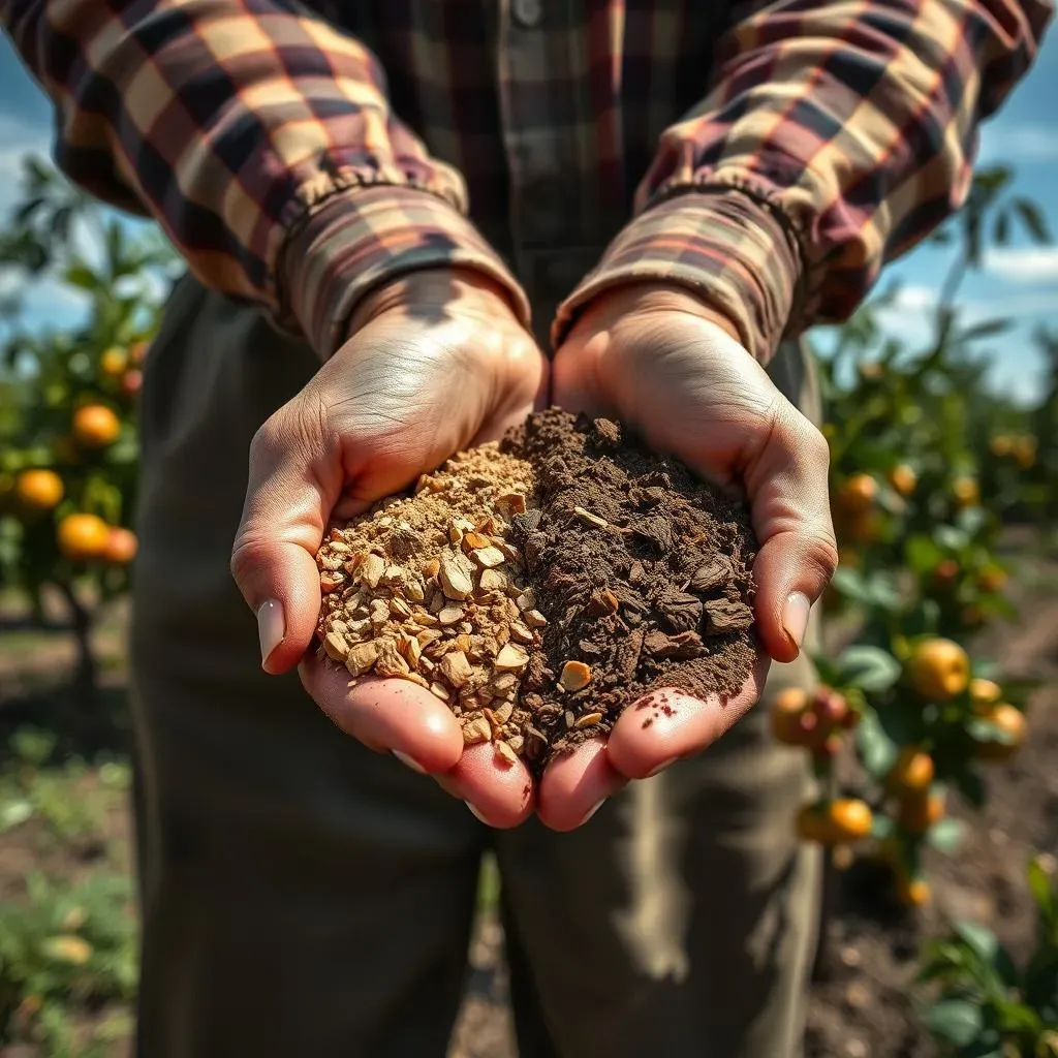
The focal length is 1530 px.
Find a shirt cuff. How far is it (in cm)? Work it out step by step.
Location: (377, 257)
Opposite edges: (285, 278), (478, 231)
Apparent size = √((478 − 285)² + (278 − 231)²) = 199 px
True size ≈ 8.8 cm
Depth = focal length × true size / apparent size = 1530 × 8.8 / 199 = 67.7 cm
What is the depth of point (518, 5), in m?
0.72
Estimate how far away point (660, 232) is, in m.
0.69
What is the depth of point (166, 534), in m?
0.77
